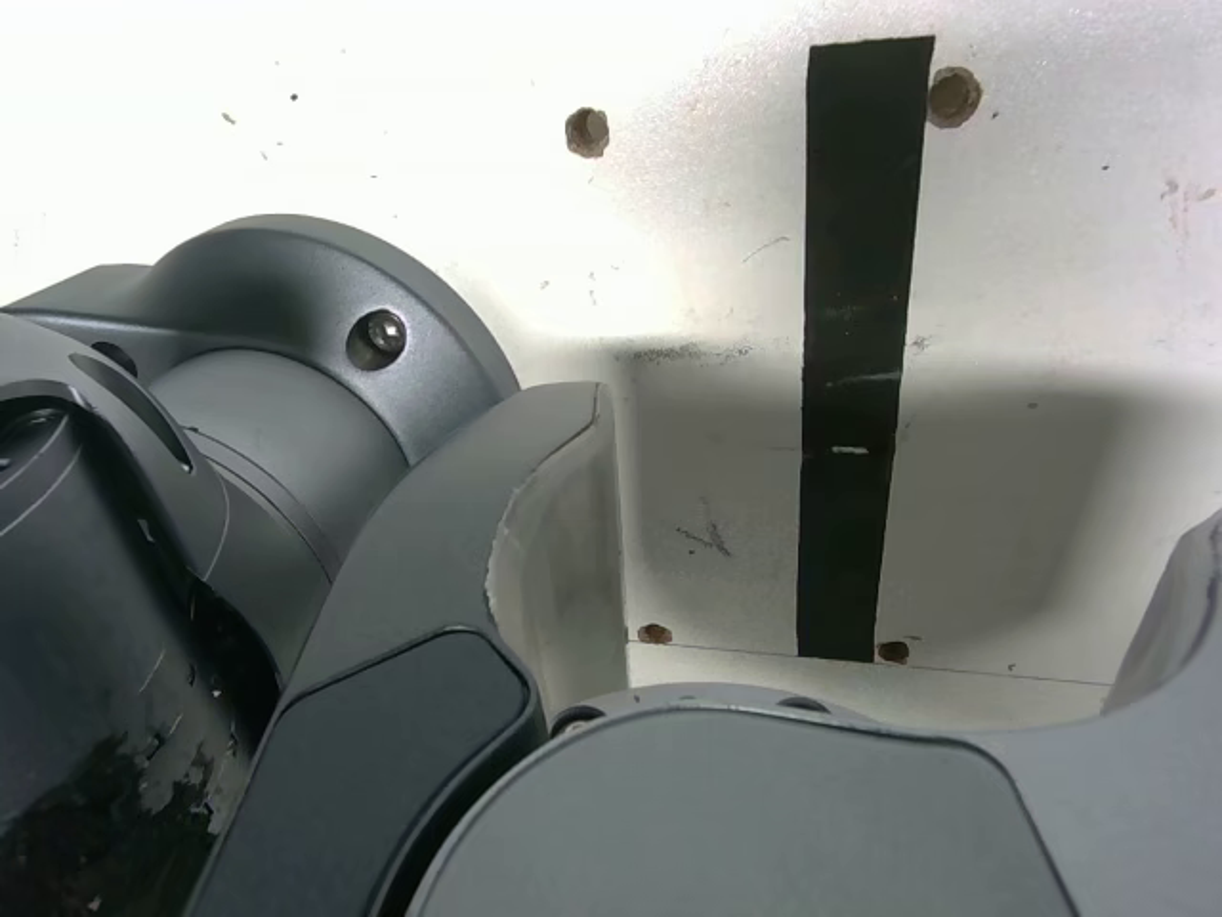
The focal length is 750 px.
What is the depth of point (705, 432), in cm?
17.2
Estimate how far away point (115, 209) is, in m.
0.173
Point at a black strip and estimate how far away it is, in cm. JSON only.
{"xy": [867, 86], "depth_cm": 12.6}
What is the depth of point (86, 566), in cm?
9.6
